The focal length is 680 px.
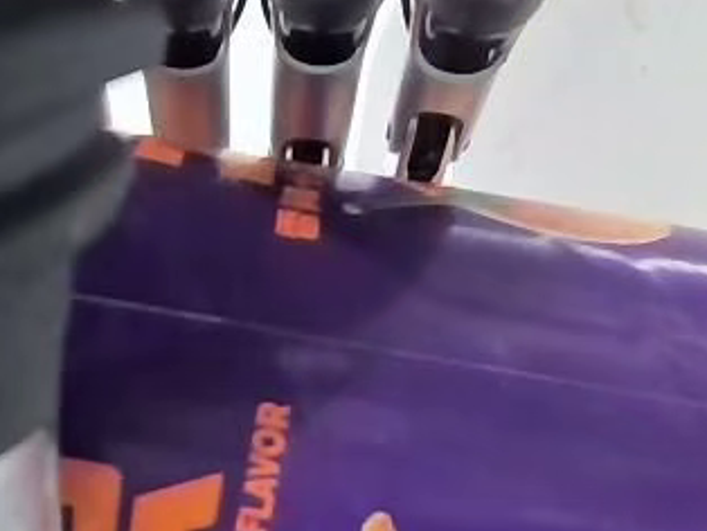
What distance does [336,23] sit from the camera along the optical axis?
4.20 inches

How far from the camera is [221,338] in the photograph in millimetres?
79

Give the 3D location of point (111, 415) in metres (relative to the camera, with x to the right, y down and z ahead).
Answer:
(-0.028, 0.018, 0.076)

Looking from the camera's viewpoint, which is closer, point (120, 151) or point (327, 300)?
point (120, 151)

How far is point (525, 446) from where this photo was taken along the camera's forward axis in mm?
85

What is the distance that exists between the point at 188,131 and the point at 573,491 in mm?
88

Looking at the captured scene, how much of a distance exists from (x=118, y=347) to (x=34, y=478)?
2.0 centimetres

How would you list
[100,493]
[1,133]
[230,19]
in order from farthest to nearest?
[230,19] > [100,493] > [1,133]

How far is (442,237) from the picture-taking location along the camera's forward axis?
9.1 centimetres

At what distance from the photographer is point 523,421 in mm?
85

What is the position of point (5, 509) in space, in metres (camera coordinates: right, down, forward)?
(-0.032, 0.023, 0.057)

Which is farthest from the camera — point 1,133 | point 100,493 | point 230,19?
point 230,19

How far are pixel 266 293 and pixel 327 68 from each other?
0.054 meters

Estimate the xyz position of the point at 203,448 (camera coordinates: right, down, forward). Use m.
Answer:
(-0.017, 0.022, 0.077)

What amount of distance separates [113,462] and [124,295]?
2.0 cm

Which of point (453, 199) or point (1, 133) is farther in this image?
point (453, 199)

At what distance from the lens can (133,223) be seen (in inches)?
3.17

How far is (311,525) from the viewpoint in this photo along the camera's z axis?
0.081 metres

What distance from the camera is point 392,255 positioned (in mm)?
88

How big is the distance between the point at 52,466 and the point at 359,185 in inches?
2.12

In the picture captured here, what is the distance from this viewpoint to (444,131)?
5.28 inches

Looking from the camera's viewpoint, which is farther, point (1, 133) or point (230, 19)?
point (230, 19)

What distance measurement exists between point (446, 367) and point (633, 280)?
0.027 metres
